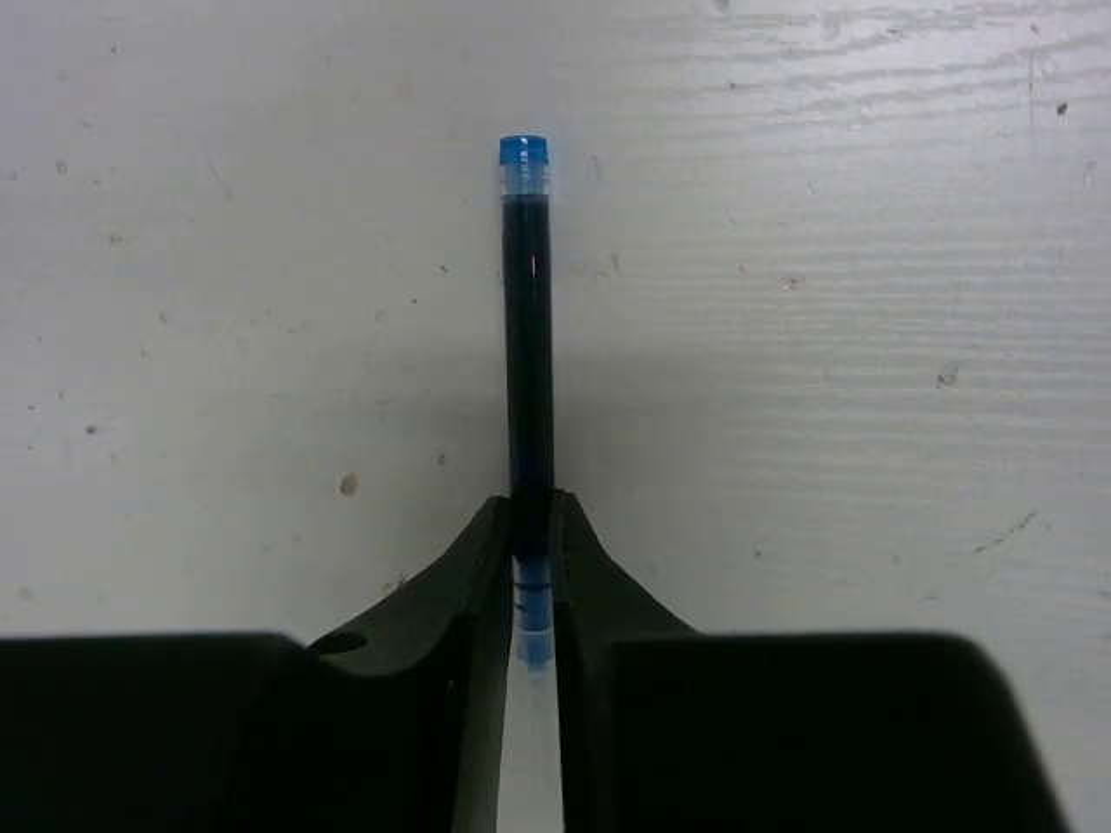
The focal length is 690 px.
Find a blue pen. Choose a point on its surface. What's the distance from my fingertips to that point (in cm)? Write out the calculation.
Where the fingertips would meet: pixel (534, 510), depth ≈ 14.9 cm
Blue pen: pixel (526, 247), depth ≈ 13.5 cm
Ahead = object depth - fingertip depth = 13.5 - 14.9 = -1.4 cm
Right of the fingertips ≈ -0.1 cm
Down from the fingertips ≈ -5.4 cm
Straight-line distance = sqrt(ahead^2 + right^2 + down^2) = sqrt((-1.4)^2 + (-0.1)^2 + (-5.4)^2) = 5.6 cm
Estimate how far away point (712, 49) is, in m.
0.125
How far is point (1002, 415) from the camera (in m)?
0.130
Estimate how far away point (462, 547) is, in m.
0.111
